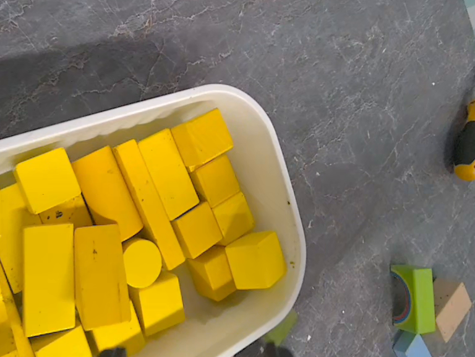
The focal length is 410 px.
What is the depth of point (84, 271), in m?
0.258
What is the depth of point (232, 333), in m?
0.282
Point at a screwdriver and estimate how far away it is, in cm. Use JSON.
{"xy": [472, 137], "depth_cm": 49.9}
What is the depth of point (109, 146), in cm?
29.9
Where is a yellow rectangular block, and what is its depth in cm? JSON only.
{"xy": [159, 150], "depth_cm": 30.1}
